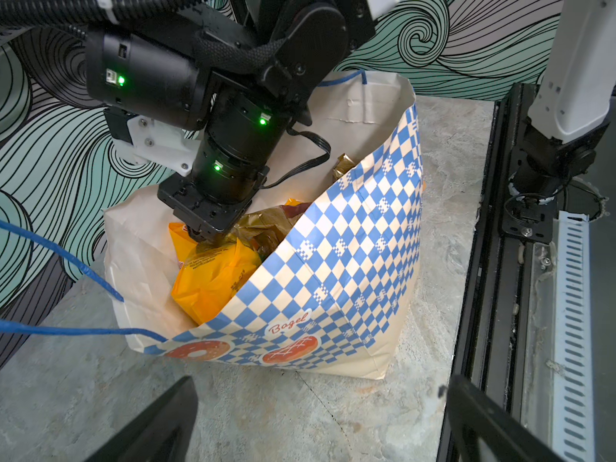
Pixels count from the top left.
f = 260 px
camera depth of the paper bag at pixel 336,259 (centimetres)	19.1
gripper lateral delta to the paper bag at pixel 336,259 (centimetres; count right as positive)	1.4
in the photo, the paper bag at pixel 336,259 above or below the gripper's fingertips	above
